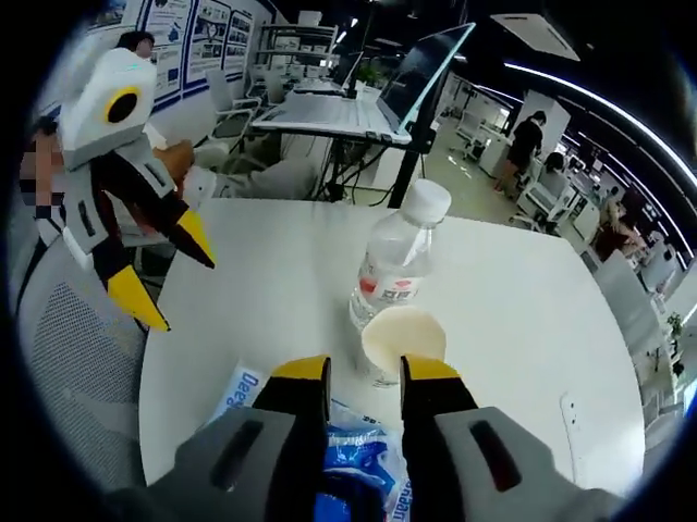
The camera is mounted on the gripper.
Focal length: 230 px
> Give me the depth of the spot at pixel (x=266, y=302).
0.250 m.
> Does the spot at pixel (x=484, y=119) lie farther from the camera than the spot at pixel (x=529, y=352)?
Yes.
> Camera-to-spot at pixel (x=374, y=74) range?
2.347 m.
